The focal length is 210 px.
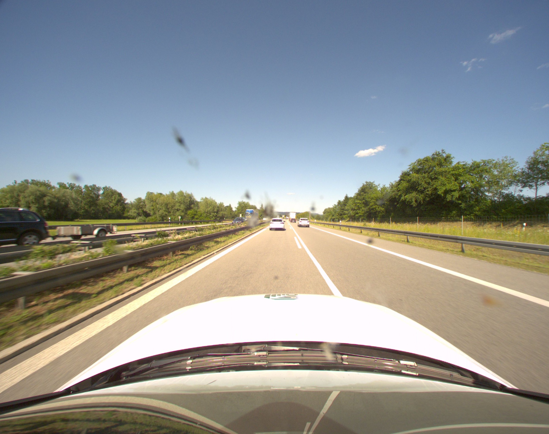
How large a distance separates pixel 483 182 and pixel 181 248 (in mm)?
44361

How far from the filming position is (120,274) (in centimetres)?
487

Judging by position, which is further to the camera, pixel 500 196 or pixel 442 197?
pixel 442 197

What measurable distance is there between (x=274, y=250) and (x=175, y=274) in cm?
466

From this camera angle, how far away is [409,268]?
602cm

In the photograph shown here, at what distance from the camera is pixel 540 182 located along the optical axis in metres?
27.4

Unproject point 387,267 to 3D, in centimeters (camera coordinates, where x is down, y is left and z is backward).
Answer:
(153, -325, -613)

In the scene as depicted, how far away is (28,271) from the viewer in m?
3.14

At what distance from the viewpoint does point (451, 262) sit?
22.7ft

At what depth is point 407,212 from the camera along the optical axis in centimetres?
5531

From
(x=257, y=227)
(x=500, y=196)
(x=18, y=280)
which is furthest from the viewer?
(x=500, y=196)

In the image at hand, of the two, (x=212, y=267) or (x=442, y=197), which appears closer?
(x=212, y=267)

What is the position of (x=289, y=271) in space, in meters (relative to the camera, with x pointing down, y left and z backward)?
(1.54, -0.31, -5.74)

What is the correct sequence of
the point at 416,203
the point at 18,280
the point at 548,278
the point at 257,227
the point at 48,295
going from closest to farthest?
the point at 18,280
the point at 48,295
the point at 548,278
the point at 257,227
the point at 416,203

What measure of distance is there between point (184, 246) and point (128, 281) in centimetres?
284

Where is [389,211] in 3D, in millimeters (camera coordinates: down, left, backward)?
(-1448, -35193, -64935)

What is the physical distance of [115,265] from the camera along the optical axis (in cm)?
430

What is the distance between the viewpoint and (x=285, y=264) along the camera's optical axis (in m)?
6.53

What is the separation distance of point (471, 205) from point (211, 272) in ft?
168

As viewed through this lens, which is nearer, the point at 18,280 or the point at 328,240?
the point at 18,280

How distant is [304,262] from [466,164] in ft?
157

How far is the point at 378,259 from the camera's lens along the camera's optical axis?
732 centimetres

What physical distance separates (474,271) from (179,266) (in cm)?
838
